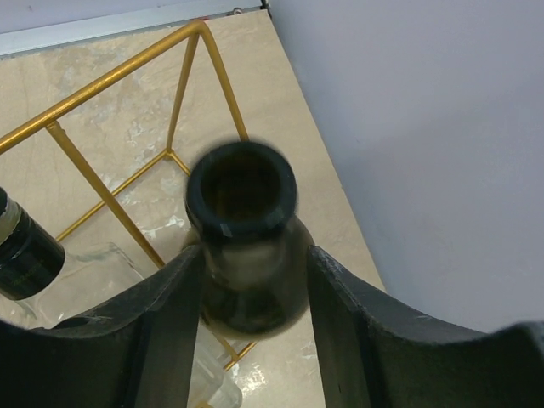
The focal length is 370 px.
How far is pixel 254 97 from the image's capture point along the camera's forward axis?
1.352 feet

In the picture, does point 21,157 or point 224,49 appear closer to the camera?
point 21,157

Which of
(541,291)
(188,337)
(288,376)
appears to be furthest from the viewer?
(288,376)

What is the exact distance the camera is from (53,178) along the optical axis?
0.328 m

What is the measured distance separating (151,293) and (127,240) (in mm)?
272

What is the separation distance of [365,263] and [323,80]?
217mm

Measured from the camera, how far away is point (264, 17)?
436 millimetres

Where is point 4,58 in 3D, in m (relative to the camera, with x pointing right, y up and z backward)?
(-0.249, 0.136, -0.331)

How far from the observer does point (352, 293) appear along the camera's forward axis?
0.297ft

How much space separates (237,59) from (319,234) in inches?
8.48

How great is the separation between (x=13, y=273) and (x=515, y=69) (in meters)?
0.312

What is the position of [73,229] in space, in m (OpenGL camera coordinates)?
(-0.180, -0.023, -0.325)

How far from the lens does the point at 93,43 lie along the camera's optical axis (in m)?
0.361

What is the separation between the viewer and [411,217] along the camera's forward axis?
0.386m

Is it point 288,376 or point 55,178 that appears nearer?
point 55,178

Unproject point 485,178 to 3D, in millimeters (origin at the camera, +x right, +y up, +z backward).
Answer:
(171, 21, -301)

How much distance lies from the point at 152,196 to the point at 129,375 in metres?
0.306

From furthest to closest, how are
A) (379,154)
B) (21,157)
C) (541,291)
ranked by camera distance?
(379,154) → (21,157) → (541,291)

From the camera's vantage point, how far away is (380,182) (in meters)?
0.409

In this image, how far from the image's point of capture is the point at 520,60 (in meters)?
0.251

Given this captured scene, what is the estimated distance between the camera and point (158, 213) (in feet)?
1.164

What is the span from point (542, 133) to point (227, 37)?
12.36 inches

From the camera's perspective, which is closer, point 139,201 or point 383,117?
point 139,201
